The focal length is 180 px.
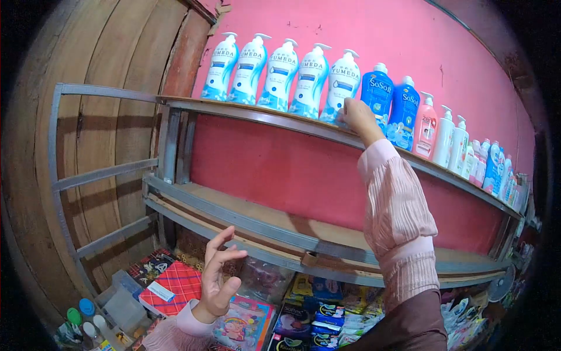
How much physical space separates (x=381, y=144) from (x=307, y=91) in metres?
0.267

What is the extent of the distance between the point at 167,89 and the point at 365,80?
2.525 ft

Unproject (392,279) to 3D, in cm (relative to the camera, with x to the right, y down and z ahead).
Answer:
(16.1, 14.1, 17.1)

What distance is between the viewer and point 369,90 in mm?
394

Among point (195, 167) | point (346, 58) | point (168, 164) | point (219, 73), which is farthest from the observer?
point (195, 167)

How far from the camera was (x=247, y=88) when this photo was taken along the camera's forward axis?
1.516 feet

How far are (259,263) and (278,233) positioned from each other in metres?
0.416

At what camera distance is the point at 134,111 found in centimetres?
50.0

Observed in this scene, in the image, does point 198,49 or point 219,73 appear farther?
point 198,49

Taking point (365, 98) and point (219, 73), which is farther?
point (219, 73)

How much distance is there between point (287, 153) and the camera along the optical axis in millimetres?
680

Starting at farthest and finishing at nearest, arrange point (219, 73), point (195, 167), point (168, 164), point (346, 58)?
point (195, 167) > point (168, 164) > point (219, 73) > point (346, 58)

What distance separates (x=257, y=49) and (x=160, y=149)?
515mm

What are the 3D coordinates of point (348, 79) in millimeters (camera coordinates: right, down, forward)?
(205, -260, 405)

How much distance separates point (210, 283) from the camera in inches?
8.39

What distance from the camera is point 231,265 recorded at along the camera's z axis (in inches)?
26.43

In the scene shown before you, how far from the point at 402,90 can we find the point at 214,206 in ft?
2.064

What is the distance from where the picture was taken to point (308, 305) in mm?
611

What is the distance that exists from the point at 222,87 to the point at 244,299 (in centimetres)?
82.5

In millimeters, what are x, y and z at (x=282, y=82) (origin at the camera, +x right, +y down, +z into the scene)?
(27, -261, 457)

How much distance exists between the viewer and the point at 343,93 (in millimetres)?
416

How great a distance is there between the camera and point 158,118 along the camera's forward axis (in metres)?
0.623
